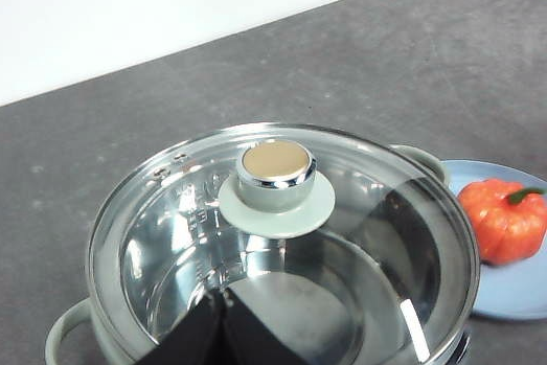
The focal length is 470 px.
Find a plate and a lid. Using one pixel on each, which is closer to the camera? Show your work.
Plate: pixel (513, 290), depth ≈ 41.1 cm
Lid: pixel (366, 291), depth ≈ 36.9 cm
Depths: 36.9 < 41.1
Answer: lid
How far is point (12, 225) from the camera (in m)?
0.534
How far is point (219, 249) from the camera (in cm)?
40.3
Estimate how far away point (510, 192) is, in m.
0.419
